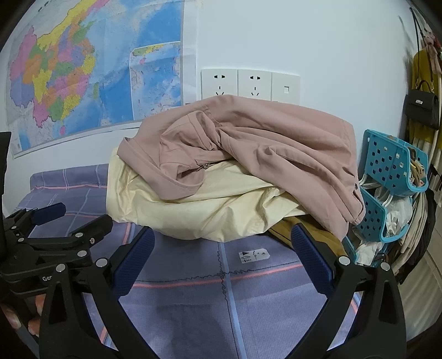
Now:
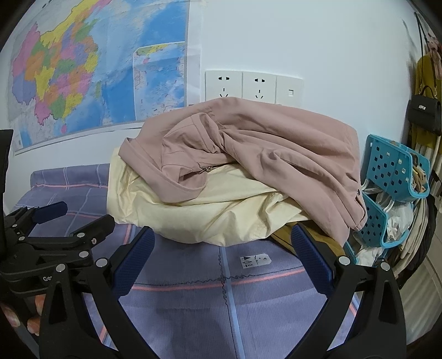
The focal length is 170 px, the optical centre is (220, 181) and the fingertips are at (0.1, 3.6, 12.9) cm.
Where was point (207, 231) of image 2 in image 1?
[205, 227]
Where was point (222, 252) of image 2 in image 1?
[221, 248]
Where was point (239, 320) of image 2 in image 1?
[238, 316]
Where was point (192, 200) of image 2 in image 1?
[190, 197]
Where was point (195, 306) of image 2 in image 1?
[196, 302]
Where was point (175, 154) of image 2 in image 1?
[172, 152]
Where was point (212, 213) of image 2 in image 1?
[210, 209]
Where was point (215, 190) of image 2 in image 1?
[213, 187]
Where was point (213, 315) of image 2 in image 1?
[213, 313]
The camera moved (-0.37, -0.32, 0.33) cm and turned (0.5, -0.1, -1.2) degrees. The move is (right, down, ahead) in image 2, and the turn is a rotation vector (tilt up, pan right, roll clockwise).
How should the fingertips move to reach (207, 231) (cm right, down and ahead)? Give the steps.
In image 1: (205, 227)
Lens distortion: small
With the camera's turn undone = (205, 227) rotated by (-0.5, 0.1, 1.2) degrees = (204, 228)
Shift in x = 204 - 207 = -3 px, too small to triangulate
Estimated depth ≈ 22.7 cm
Right of the camera ≈ -1.9 cm
Down from the camera ≈ 6.9 cm
Offset = (right, down, depth) - fingertips = (-1.9, 6.9, 22.7) - (0.1, 3.6, 12.9) = (-2.0, 3.3, 9.8) cm
Between the fingers? no
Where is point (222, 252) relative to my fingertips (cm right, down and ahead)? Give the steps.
In image 1: (221, 248)
Lens distortion: small
With the camera's turn undone = (221, 248) rotated by (-0.5, 0.1, 1.2) degrees = (220, 250)
Shift in x = 220 - 222 = -2 px, too small to triangulate
Estimated depth ≈ 24.7 cm
Right of the camera ≈ 0.3 cm
Down from the camera ≈ 11.0 cm
Offset = (right, down, depth) - fingertips = (0.3, 11.0, 24.7) - (0.1, 3.6, 12.9) = (0.2, 7.4, 11.8) cm
Between the fingers? no
